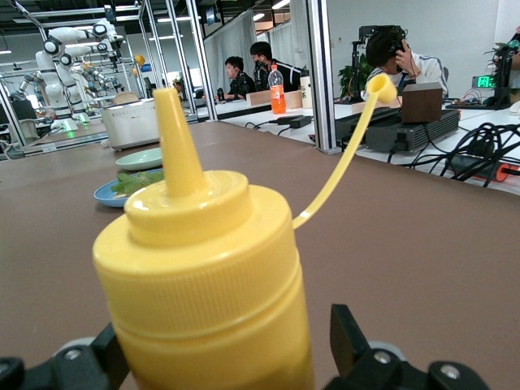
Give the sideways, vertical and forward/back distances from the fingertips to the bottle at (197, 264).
left 0.5 centimeters, up 5.3 centimeters, back 8.2 centimeters
